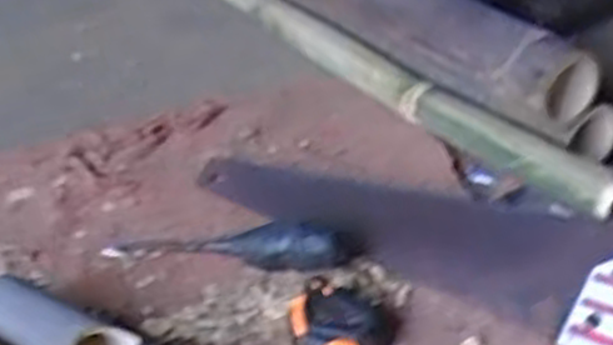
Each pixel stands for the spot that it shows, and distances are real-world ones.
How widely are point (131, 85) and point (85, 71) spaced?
0.229 ft

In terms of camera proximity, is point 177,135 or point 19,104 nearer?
point 177,135

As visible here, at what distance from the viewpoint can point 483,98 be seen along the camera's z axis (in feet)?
2.696

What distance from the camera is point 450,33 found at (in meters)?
0.799

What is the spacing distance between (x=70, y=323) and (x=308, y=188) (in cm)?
25.0

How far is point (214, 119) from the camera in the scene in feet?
3.185

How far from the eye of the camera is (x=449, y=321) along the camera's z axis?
0.705 meters

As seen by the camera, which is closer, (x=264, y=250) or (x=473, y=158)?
(x=264, y=250)

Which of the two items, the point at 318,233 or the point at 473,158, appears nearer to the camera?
the point at 318,233

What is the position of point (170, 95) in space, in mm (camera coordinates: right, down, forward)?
(-154, -88, 1130)

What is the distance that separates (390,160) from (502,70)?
0.162 m

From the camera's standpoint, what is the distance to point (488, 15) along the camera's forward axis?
2.620ft

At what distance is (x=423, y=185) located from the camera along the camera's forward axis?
837 mm

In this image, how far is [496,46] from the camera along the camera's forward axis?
0.775m

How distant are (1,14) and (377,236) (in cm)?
74.9

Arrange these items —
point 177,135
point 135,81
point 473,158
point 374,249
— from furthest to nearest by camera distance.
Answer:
point 135,81
point 177,135
point 473,158
point 374,249

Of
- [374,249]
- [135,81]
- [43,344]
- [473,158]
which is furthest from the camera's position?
[135,81]

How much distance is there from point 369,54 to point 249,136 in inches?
6.13

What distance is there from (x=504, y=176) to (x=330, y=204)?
0.150 metres

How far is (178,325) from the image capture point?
74.4 cm

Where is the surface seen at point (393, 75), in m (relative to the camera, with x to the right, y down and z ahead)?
(0.083, -0.093, 0.929)

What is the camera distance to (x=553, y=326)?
0.675m

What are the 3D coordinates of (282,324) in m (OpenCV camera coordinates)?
(-0.017, 0.111, 0.722)
